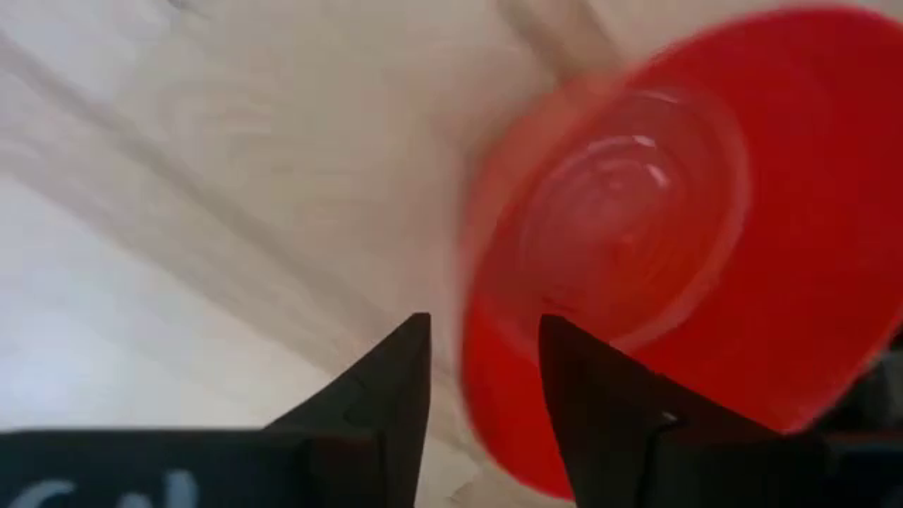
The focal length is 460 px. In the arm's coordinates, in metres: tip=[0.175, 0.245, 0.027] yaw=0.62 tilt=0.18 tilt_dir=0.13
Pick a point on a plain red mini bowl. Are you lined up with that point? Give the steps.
Plain red mini bowl: at (751, 305)
Spot straight below the gripper: (477, 285)
Gap right in the picture ~ 0.086 m
Gap up in the picture ~ -0.011 m
Picture right, in the arm's axes = (cos(yaw), sin(yaw)) = (cos(0.62), sin(0.62)) = (0.814, 0.581)
Picture up, in the arm's axes = (-sin(yaw), cos(yaw)) = (-0.581, 0.814)
Move = gap right * picture right + gap up * picture up = 0.086 * (0.814, 0.581) + (-0.011) * (-0.581, 0.814) = (0.076, 0.041) m
New position = tip + move = (0.175, 0.245) + (0.076, 0.041) = (0.251, 0.286) m
Distance to move = sqrt(0.076**2 + 0.041**2) = 0.086 m
Lined up (within 0.02 m)? 0.086 >= 0.02, so no
